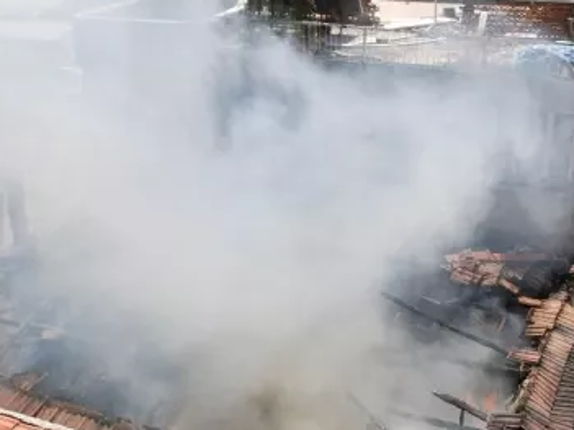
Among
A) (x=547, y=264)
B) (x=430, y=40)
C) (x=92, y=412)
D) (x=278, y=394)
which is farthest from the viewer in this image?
(x=430, y=40)

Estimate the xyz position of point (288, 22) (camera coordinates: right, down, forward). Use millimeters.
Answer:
(21, -2294, 9882)

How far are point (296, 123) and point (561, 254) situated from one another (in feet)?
10.5

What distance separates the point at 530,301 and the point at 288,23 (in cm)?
452

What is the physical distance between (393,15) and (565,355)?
8.24 m

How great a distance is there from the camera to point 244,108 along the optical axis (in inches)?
372

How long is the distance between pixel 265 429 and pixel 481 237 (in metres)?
4.31

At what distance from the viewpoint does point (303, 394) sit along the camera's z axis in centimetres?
617

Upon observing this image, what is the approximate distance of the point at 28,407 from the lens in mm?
4950

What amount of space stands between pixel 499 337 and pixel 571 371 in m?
0.73

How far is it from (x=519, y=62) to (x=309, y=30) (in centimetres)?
247

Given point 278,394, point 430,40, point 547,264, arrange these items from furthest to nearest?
point 430,40 > point 547,264 > point 278,394

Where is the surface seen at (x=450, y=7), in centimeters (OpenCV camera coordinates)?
(259, -329, 1313)

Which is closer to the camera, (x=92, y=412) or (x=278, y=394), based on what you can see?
(x=92, y=412)

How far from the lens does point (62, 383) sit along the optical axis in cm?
566

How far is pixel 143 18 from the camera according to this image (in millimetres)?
10577

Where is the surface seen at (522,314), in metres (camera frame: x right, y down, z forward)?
(2.01, 0.85, 7.11)

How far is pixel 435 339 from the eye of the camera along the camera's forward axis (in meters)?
6.70

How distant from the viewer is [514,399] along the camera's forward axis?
18.7 feet

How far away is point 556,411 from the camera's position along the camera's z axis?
567 cm

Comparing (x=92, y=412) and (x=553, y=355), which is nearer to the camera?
(x=92, y=412)

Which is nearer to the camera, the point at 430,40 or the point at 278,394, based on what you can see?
the point at 278,394

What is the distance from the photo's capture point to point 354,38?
396 inches
